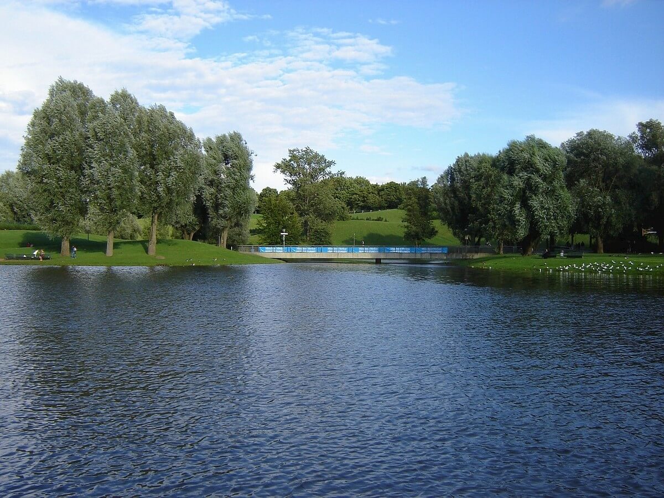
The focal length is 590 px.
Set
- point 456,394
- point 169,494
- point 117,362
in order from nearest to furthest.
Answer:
point 169,494 → point 456,394 → point 117,362

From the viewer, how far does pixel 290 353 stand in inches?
974

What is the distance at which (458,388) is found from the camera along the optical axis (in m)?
19.6

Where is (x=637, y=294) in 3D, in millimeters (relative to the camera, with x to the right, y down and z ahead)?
(24959, 3682, 48375)

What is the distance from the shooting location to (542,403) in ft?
59.4

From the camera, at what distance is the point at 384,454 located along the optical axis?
46.2ft

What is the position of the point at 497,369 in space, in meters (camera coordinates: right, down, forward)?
(6.20, 4.54, 22.25)

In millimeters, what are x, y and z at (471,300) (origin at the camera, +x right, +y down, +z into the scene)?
(10510, 3866, 44750)

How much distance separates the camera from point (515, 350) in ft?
84.9

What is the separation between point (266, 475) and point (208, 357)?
11.6 m

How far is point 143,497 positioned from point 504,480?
7514 mm

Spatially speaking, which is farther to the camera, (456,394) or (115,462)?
(456,394)

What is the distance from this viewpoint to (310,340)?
2762 centimetres

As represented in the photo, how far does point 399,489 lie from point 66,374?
1388 cm

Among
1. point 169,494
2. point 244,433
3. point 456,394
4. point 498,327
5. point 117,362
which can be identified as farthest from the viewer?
point 498,327

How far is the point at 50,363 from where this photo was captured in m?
22.4

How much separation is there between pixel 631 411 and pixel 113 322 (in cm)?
2517

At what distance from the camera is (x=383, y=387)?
64.4 feet

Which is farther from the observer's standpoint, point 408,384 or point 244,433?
point 408,384

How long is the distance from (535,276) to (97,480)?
6541cm

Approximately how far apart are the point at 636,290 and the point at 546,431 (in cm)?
4159

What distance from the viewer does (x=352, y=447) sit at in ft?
47.4

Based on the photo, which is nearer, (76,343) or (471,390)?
(471,390)
